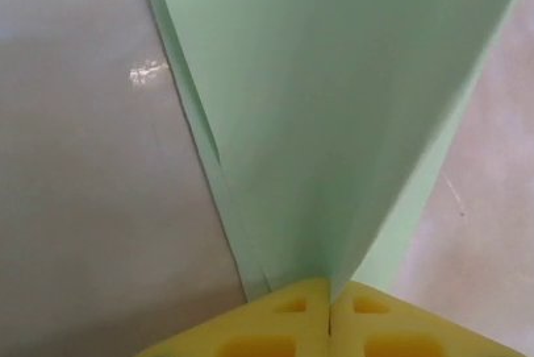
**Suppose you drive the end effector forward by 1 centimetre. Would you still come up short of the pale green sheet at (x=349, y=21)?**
Yes.

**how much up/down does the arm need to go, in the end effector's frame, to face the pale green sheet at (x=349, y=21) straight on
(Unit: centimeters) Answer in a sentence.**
Measured in the wrist cam image, the pale green sheet at (x=349, y=21)'s vertical distance from the end effector's aim line is 4.5 centimetres up.

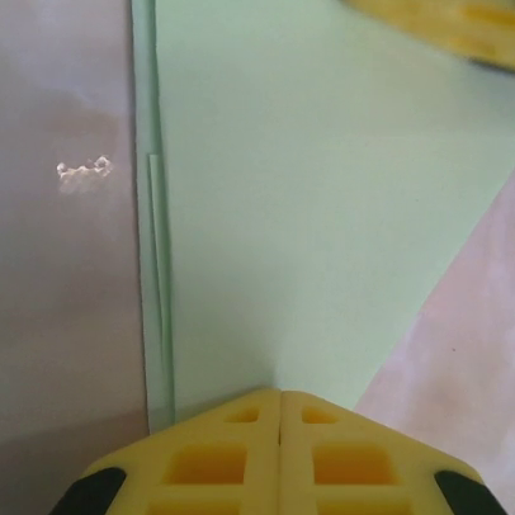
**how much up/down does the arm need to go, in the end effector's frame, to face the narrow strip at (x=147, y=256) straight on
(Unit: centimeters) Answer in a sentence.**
Measured in the wrist cam image, the narrow strip at (x=147, y=256)'s vertical distance from the end effector's aim line is 3.4 centimetres up.

